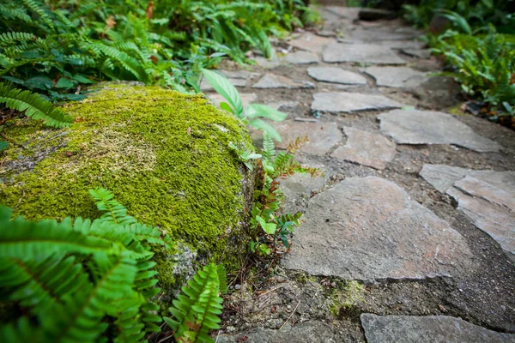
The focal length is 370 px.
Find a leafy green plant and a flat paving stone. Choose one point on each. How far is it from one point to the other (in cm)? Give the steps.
Leafy green plant: pixel (275, 197), depth ≈ 94.6 cm
Flat paving stone: pixel (375, 235), depth ≈ 96.3 cm
Offset in the image plane ≈ 28.3 cm
Depth offset = 96.3 − 94.6 = 1.7 cm
Distance = √(offset in the image plane² + depth offset²) = √(28.3² + 1.7²) = 28.4 cm
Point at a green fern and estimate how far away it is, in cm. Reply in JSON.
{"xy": [198, 305], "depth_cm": 64.7}
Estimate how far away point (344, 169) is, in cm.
124.5
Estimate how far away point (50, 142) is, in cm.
87.3
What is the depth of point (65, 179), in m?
0.771
